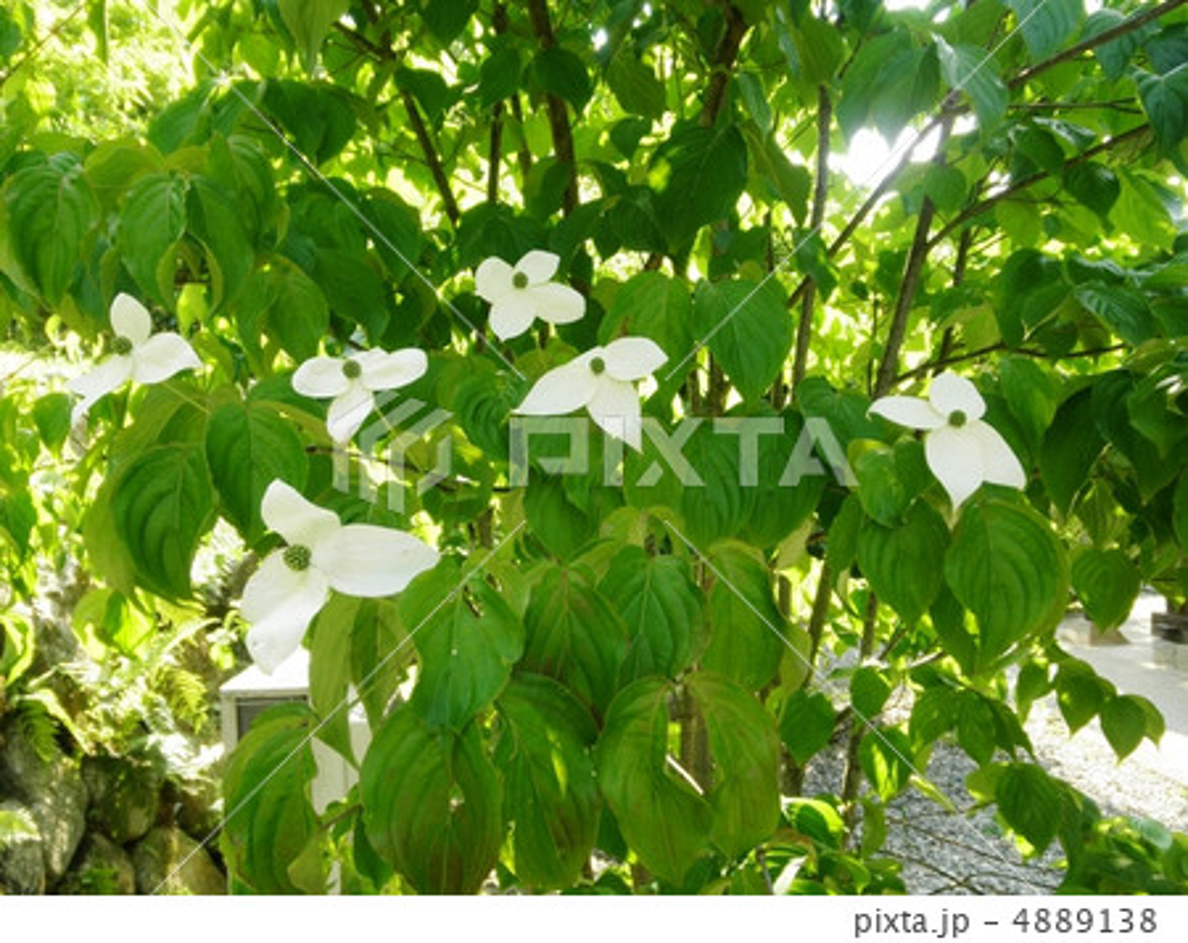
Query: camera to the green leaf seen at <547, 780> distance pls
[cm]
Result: 72.8 centimeters
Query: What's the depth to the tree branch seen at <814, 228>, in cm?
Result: 107.8 centimeters
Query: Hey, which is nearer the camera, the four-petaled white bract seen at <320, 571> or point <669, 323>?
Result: the four-petaled white bract seen at <320, 571>
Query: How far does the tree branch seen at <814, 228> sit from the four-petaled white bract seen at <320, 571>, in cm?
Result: 50.1 centimeters
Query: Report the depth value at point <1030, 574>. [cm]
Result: 76.4 centimeters
